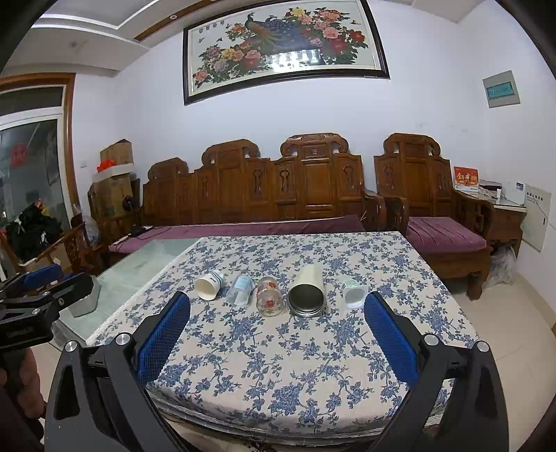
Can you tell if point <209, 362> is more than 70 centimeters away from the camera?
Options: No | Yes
No
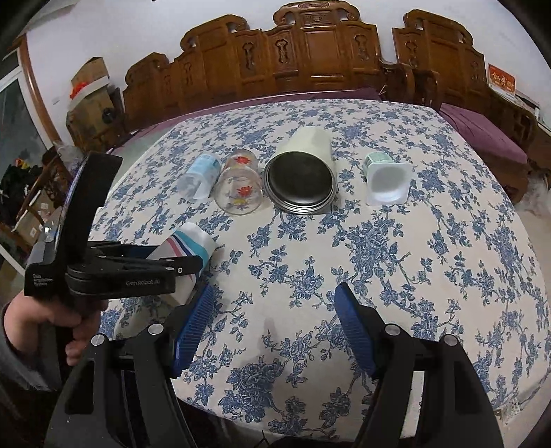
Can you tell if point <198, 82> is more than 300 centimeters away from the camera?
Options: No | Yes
No
